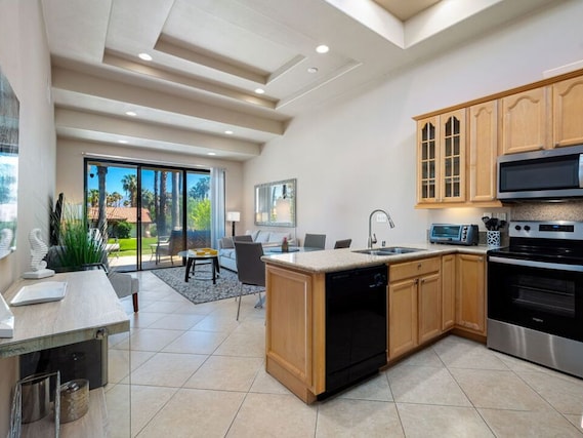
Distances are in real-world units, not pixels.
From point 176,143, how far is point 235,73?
234 centimetres

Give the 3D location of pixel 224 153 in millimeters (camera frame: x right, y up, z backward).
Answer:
(-1539, 1530, -7015)

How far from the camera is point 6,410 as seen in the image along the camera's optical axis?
5.05 ft

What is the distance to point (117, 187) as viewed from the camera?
6587mm

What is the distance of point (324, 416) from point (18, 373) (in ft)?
6.10

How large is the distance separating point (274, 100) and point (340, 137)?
1531mm

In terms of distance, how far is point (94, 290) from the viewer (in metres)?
1.65

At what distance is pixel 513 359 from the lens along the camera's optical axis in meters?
2.40

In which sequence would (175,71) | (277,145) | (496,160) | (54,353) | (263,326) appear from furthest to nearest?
(277,145) → (175,71) → (263,326) → (496,160) → (54,353)

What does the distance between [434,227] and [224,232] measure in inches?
218

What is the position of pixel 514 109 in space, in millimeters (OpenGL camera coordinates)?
(2007, 983, -2589)

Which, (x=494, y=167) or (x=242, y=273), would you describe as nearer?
(x=494, y=167)

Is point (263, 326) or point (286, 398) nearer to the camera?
point (286, 398)

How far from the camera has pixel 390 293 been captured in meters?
2.23

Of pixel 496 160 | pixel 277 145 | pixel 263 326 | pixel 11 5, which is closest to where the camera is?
pixel 11 5

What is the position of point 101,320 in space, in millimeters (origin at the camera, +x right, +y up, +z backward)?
(-732, -393, -1185)

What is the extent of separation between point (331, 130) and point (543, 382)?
13.7ft

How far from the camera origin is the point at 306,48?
365cm

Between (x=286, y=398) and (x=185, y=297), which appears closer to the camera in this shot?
(x=286, y=398)

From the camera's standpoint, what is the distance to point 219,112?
18.3 feet

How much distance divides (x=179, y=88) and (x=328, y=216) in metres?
3.15

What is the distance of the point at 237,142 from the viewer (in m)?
6.91

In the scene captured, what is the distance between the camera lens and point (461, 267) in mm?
2820
